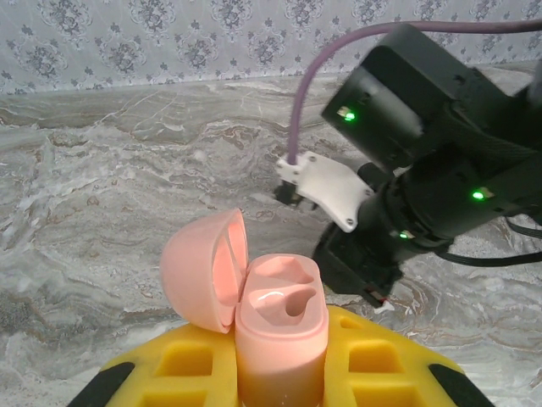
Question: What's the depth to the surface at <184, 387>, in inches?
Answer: 2.2 inches

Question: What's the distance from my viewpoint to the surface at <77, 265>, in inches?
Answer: 13.3 inches

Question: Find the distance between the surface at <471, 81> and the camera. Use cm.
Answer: 18.3 centimeters

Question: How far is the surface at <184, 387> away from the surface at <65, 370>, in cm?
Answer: 29.5 centimeters

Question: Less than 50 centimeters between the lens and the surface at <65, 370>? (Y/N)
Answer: Y

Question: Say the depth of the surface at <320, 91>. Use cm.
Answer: 56.3 centimeters

